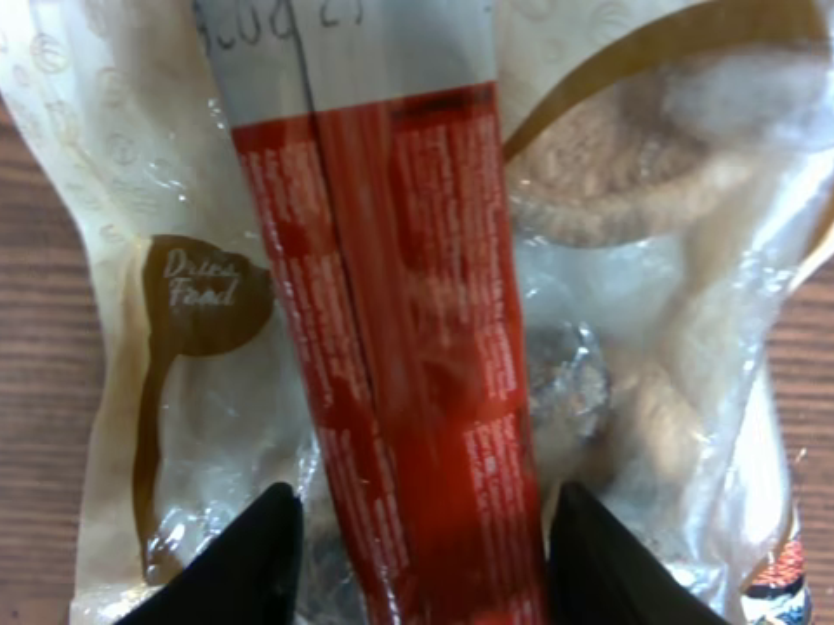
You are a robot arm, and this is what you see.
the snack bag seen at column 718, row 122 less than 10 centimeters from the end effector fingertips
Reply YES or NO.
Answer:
YES
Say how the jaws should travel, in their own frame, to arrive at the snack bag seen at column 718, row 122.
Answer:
right by 4.5 centimeters, up by 6.1 centimeters, forward by 1.6 centimeters
